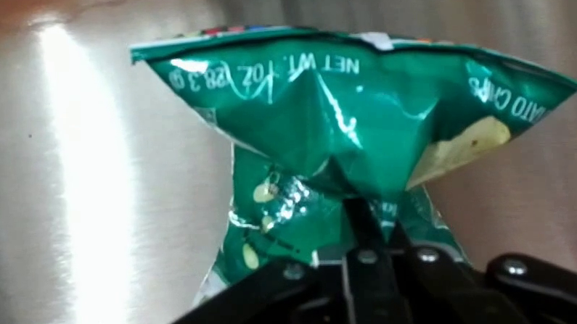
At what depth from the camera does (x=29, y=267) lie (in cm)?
22.5

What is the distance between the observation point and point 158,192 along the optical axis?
0.718ft

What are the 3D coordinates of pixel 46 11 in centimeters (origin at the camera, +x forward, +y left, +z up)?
(20.7, 9.5, 5.9)

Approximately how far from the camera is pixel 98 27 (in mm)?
208

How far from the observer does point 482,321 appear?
3.67 inches

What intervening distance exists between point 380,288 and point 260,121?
0.056 meters

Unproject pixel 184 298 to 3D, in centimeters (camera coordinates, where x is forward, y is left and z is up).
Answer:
(22.7, 4.5, -5.9)

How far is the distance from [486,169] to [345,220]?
90 mm

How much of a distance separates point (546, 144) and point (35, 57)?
20.3cm

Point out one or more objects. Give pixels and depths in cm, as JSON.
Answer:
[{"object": "crinkled green packet", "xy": [369, 117], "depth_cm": 13.7}]

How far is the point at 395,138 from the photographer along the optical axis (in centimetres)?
13.7

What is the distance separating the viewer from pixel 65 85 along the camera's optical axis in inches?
8.33

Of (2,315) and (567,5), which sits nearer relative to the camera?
(567,5)

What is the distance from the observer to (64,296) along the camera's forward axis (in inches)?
8.93

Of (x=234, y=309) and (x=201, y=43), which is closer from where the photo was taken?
(x=234, y=309)

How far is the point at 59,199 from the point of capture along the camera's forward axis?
220 millimetres

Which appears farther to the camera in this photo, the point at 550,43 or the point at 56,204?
the point at 56,204

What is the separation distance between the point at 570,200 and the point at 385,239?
4.47 inches
